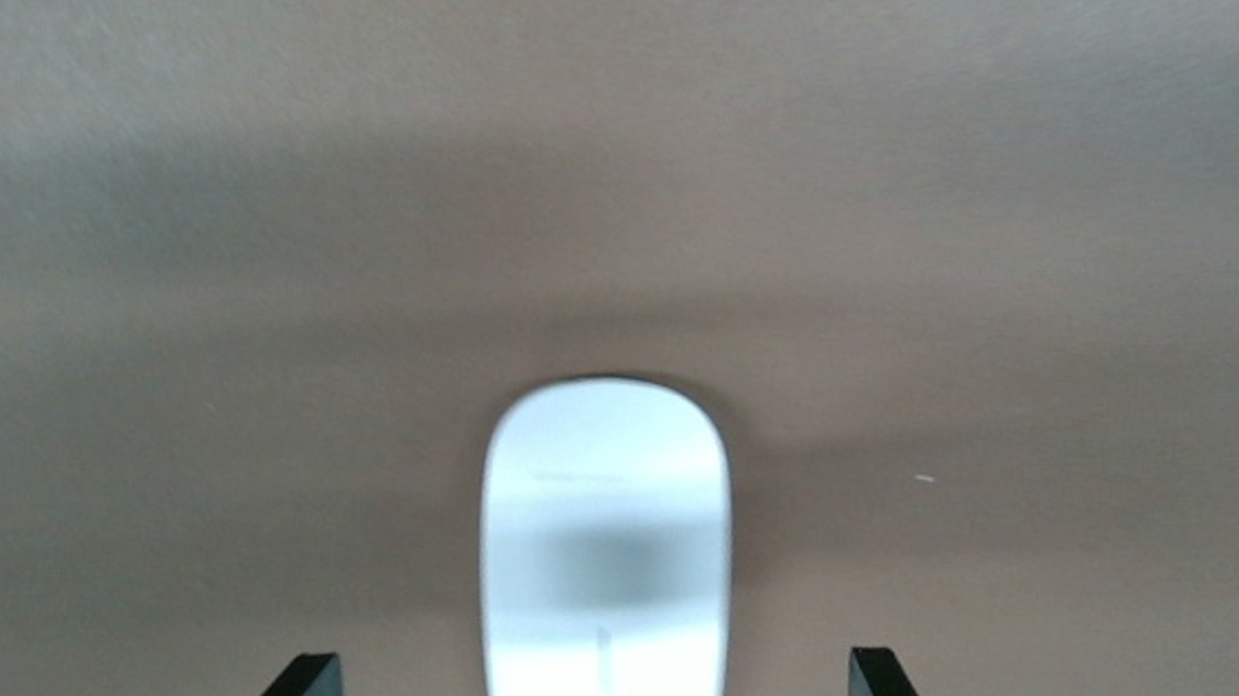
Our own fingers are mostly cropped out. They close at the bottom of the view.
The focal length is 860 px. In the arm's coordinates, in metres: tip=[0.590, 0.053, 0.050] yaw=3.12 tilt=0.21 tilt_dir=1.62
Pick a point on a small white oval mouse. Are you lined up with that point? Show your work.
Small white oval mouse: at (606, 509)
Where the gripper would land: (607, 544)
Error right in the image ≈ 0.000 m
Error up in the image ≈ 0.009 m
Image right, in the arm's axes = (cos(yaw), sin(yaw)) = (cos(3.12), sin(3.12)) = (-1.000, 0.022)
Image up, in the arm's axes = (-sin(yaw), cos(yaw)) = (-0.022, -1.000)
Move = error right · image right + error up · image up = 0.000 · (-1.000, 0.022) + 0.009 · (-0.022, -1.000) = (0.000, -0.009) m
Goal = tip + move = (0.590, 0.053) + (0.000, -0.009) = (0.590, 0.044) m
Length of the move = √(0.000² + (-0.009)²) = 0.009 m
Lined up (within 0.02 m)? 0.009 < 0.02, so yes
